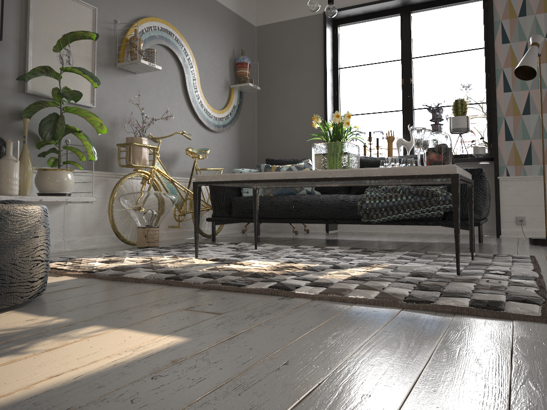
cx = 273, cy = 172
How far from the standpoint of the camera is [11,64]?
3124 mm

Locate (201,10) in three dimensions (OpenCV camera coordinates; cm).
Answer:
(-77, -173, 504)

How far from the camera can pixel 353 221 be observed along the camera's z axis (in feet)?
11.8

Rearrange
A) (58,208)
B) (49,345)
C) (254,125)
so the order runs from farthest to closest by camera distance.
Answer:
(254,125) → (58,208) → (49,345)

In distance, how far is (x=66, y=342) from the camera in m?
1.15

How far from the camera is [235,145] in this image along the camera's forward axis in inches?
219

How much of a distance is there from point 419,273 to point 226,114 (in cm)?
363

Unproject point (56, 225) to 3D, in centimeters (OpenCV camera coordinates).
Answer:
(-155, 37, 339)

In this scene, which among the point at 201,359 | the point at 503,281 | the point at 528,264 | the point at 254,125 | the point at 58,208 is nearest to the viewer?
the point at 201,359

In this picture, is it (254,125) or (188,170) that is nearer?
(188,170)

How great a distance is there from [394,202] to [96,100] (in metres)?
2.43

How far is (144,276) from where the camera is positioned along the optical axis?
2071 mm

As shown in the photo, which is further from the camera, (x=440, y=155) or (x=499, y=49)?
(x=499, y=49)

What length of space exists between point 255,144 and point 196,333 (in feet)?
15.8

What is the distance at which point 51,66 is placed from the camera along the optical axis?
3.37 metres

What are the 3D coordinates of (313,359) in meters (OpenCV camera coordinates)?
(0.09, 0.40, 1.02)

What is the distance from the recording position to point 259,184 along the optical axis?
9.62ft

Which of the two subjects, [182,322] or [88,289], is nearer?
[182,322]

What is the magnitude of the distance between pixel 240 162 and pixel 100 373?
4741 millimetres

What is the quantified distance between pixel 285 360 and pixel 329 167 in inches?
68.2

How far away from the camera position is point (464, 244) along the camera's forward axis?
3874mm

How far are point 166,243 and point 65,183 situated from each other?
120 cm

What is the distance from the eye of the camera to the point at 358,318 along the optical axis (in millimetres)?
1375
